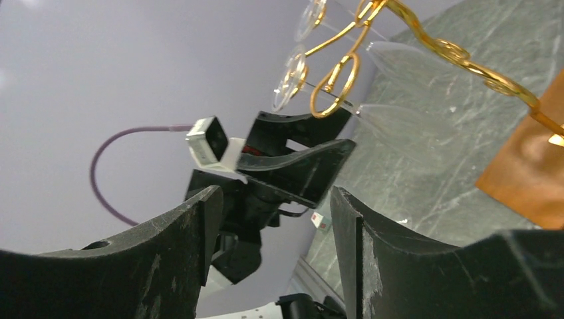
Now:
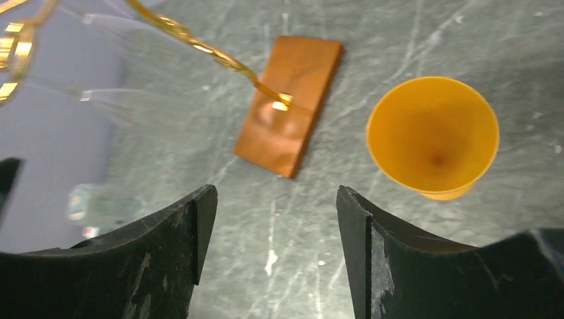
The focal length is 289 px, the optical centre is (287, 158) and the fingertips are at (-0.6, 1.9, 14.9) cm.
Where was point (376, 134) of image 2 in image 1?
out of view
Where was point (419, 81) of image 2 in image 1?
out of view
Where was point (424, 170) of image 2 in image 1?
out of view
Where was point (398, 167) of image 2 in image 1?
out of view
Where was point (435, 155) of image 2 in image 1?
out of view
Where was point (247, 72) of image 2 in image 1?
[526, 97]
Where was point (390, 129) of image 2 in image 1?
out of view
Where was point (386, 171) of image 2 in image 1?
out of view
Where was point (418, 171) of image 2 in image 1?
out of view
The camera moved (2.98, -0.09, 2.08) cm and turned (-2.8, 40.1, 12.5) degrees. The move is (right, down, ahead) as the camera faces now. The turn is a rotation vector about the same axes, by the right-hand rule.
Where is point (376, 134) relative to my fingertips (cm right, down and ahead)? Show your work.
Same point in image 1: out of view, so can't triangulate
Estimated depth ≈ 22.4 cm
Right of the camera = (x - centre x) * depth / focal length = (376 - 287) * 22.4 / 289 = 6.9 cm
Down from the camera = (y - centre y) * depth / focal length = (134 - 158) * 22.4 / 289 = -1.9 cm
From the fingertips = (right, down, depth) - fingertips = (6.9, -1.9, 22.4) - (-0.6, 1.9, 14.9) = (7.5, -3.8, 7.5) cm
Would closing now pinch that exact spot? no
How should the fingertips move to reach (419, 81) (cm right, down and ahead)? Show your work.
Same point in image 1: out of view, so can't triangulate
Estimated depth ≈ 20.9 cm
Right of the camera = (x - centre x) * depth / focal length = (419 - 287) * 20.9 / 289 = 9.5 cm
Down from the camera = (y - centre y) * depth / focal length = (81 - 158) * 20.9 / 289 = -5.6 cm
From the fingertips = (right, down, depth) - fingertips = (9.5, -5.6, 20.9) - (-0.6, 1.9, 14.9) = (10.1, -7.5, 6.0) cm
Would closing now pinch that exact spot? no
